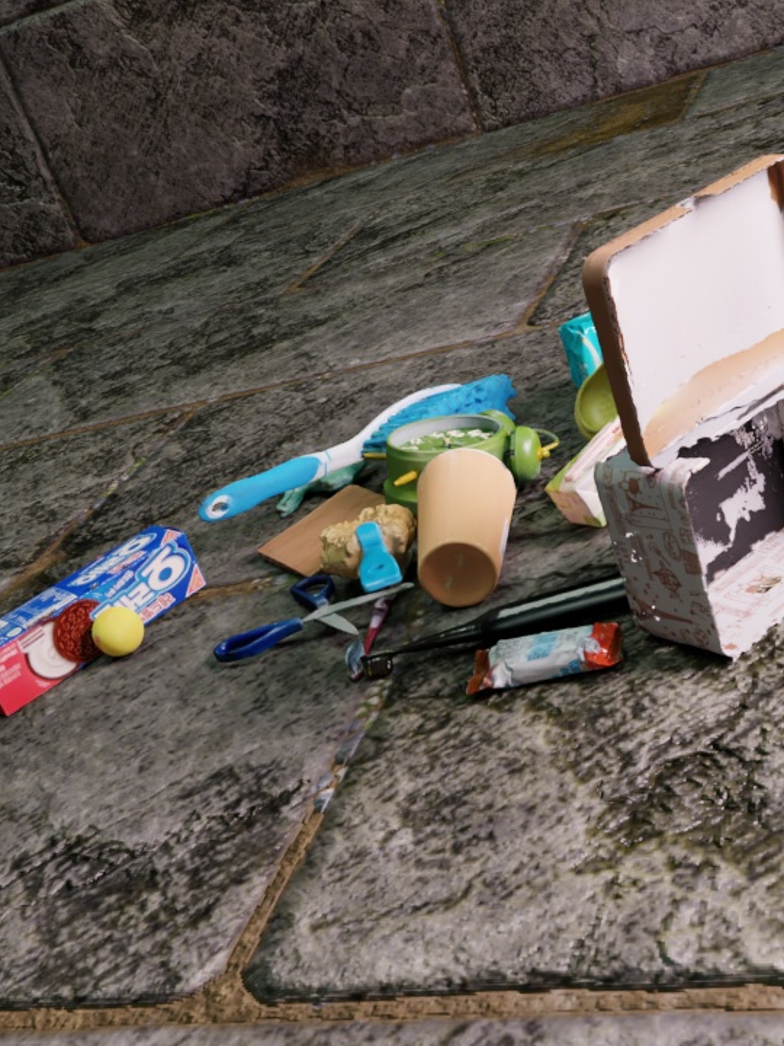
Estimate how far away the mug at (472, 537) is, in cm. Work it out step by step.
Edge pixels: (466, 448), (466, 607)
Physical size parallel to the image plane ≈ 12.0 cm
Size in the image = 607 − 448 = 159 px
Focal length ≈ 1330 px
Depth = focal length × physical size / size in the image = 1330 × 12.0 / 159 = 100.4 cm
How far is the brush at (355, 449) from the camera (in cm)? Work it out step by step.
Edge pixels: (205, 522), (508, 377)
Physical size parallel to the image plane ≈ 30.4 cm
Size in the image = √((508 − 205)² + (522 − 377)²) = 336 px
Depth = focal length × physical size / size in the image = 1330 × 30.4 / 336 = 120.3 cm
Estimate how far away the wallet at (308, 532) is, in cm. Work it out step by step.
Edge pixels: (279, 566), (380, 494)
Physical size parallel to the image plane ≈ 10.6 cm
Size in the image = √((380 − 279)² + (566 − 494)²) = 124 px
Depth = focal length × physical size / size in the image = 1330 × 10.6 / 124 = 113.7 cm
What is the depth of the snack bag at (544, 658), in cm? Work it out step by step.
Edge pixels: (474, 669), (621, 642)
Physical size parallel to the image plane ≈ 9.5 cm
Size in the image = √((621 − 474)² + (669 − 642)²) = 149 px
Depth = focal length × physical size / size in the image = 1330 × 9.5 / 149 = 84.8 cm
